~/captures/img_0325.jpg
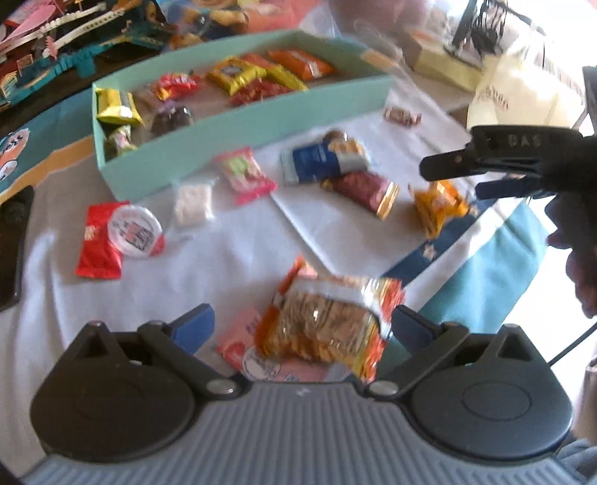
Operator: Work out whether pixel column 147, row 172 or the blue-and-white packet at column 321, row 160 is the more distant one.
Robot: The blue-and-white packet at column 321, row 160.
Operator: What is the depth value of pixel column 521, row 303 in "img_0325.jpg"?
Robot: ~22.6 cm.
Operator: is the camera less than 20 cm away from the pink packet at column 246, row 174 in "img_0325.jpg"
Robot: No.
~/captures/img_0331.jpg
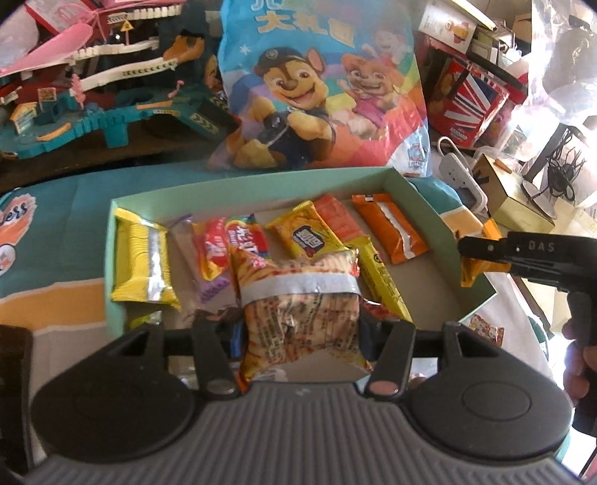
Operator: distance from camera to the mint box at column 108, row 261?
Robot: ~20.2 cm.
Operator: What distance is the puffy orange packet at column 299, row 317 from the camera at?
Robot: ~12.0 cm.
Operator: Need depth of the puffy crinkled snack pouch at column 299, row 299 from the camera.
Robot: ~11.8 cm.
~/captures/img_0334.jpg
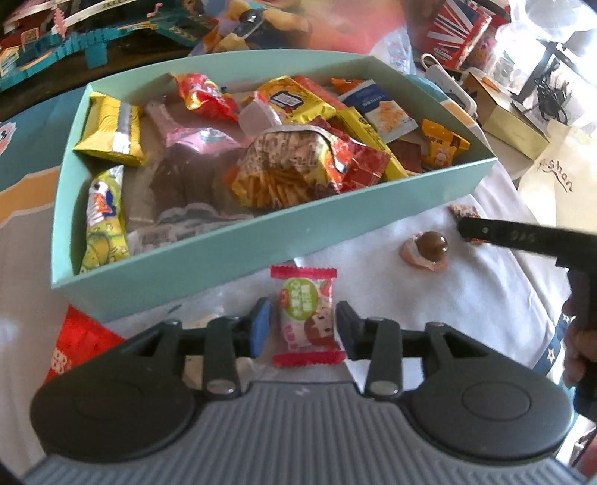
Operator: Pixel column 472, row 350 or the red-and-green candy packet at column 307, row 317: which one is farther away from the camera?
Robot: The red-and-green candy packet at column 307, row 317.
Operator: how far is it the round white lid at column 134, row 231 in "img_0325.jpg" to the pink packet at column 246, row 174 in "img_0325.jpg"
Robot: ~11.7 cm.
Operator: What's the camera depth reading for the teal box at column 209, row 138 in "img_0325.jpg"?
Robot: ~24.5 cm.
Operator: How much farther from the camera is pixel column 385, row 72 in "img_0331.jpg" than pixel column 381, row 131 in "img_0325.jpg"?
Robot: 8.6 cm.
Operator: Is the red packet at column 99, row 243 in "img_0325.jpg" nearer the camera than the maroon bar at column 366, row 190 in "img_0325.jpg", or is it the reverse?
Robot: The red packet.
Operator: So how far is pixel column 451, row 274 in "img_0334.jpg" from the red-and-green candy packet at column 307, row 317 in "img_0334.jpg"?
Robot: ~14.2 cm.
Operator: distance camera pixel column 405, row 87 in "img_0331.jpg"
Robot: ~44.5 cm.
